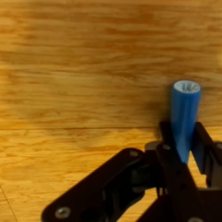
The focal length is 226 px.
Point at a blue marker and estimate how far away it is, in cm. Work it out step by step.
Pixel: (186, 107)
Endpoints: (170, 119), (195, 123)
Size in the image = √((195 − 170)² + (123 − 119)²) = 25 px
Actual size ≈ 1.6 cm
Distance = focal length × actual size ÷ size in the image = 226 × 1.6 ÷ 25 = 14.5 cm
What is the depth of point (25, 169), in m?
0.182
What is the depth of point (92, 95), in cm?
14.6
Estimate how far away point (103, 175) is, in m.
0.102
